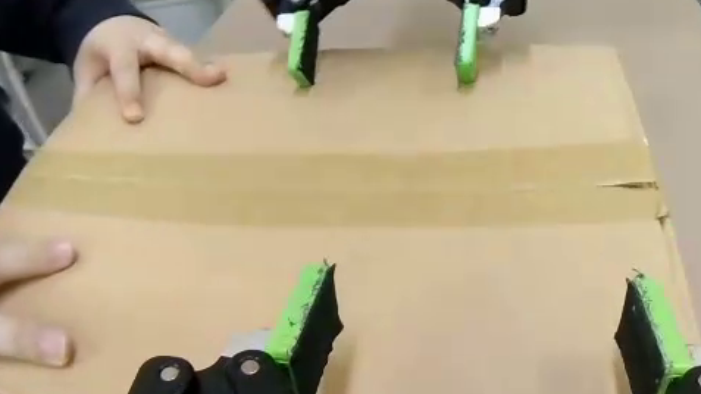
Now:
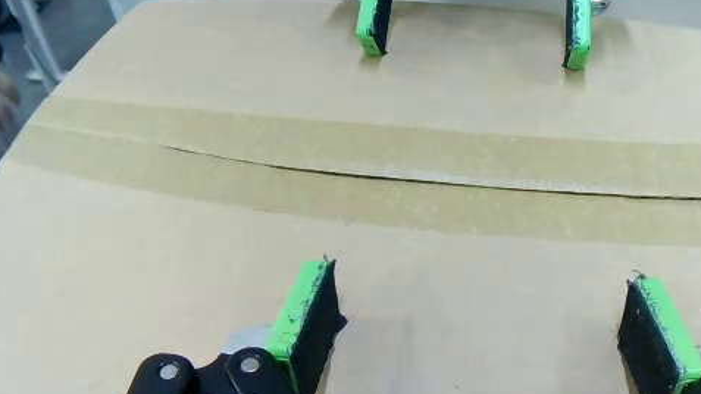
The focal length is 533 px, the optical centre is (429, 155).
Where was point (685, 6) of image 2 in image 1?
[619, 27]
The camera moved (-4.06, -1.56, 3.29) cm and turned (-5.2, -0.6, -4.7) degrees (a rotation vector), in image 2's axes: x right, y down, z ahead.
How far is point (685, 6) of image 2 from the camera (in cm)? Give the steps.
Match in image 1: (619, 27)
Lens distortion: too large to triangulate
Depth by eye: about 49.3 cm
